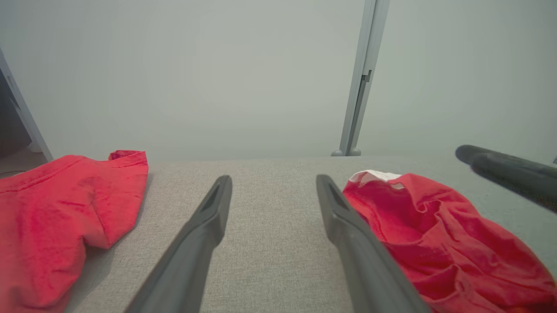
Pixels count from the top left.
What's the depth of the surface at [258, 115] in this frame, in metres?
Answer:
0.678
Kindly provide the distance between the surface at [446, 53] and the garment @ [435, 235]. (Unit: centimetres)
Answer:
74.3
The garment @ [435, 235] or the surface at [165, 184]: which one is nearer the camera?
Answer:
garment @ [435, 235]
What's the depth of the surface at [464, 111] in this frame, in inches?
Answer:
29.0
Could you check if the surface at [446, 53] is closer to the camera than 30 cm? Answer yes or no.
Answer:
No
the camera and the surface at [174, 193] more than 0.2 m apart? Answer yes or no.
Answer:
Yes
